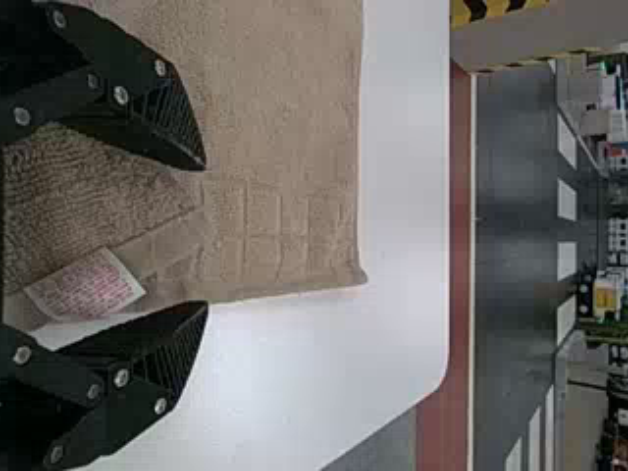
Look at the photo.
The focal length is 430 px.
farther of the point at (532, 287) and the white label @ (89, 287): the point at (532, 287)
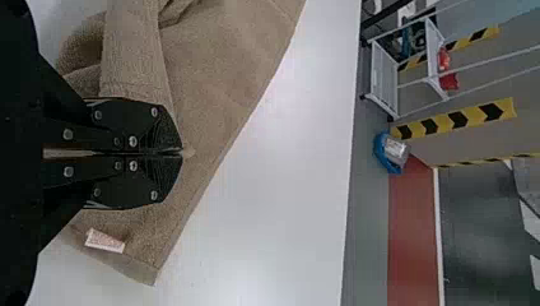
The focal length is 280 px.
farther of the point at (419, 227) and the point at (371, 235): the point at (419, 227)
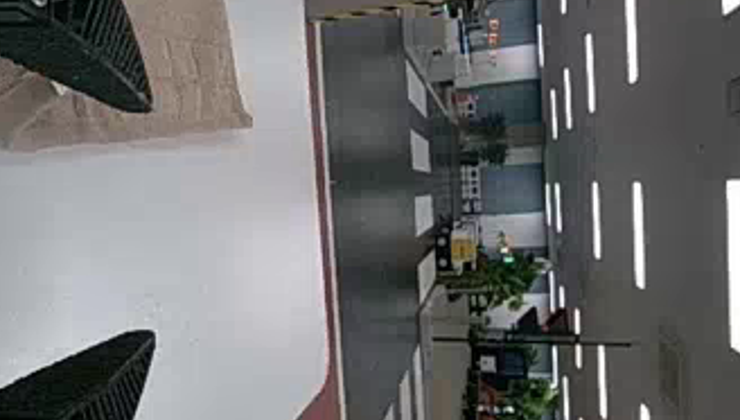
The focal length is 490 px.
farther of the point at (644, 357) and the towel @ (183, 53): the point at (644, 357)
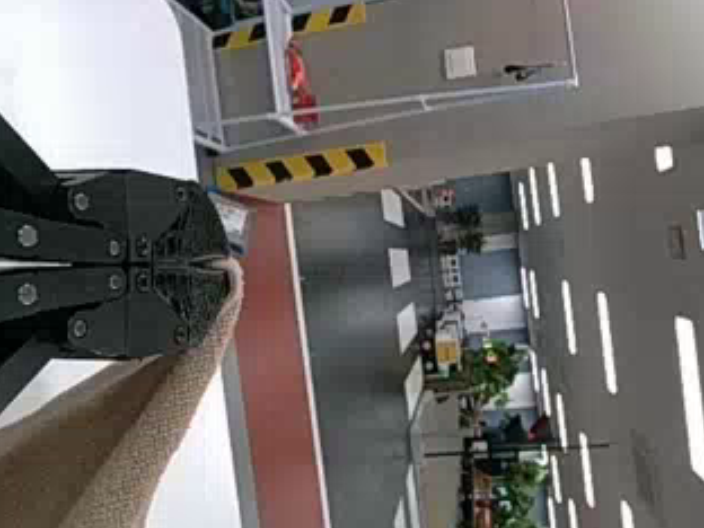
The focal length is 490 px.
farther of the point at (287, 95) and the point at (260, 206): the point at (260, 206)
